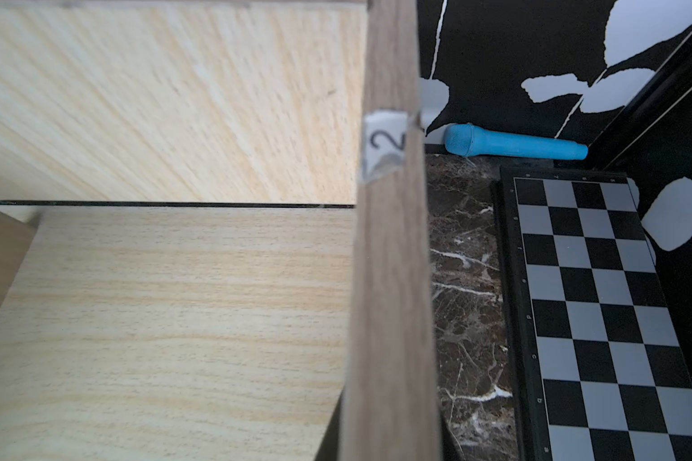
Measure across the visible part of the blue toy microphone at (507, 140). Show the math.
Physical size ≈ 22.4 cm
Edges: (444, 139), (581, 143)
Apparent size = √((581 - 444)² + (143 - 139)²) = 137 px
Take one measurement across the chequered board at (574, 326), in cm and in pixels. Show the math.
Physical size ≈ 17.6 cm
Edges: (521, 333), (669, 314)
Apparent size = √((669 - 521)² + (333 - 314)²) = 149 px
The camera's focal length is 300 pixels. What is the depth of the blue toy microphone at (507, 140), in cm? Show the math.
Distance = focal length · physical size / apparent size = 300 · 22.4 / 137 = 49.1 cm
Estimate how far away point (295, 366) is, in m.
0.146
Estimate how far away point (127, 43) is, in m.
0.080
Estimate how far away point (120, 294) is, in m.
0.152
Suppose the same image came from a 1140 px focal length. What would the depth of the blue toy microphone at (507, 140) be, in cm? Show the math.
Distance = focal length · physical size / apparent size = 1140 · 22.4 / 137 = 186.4 cm
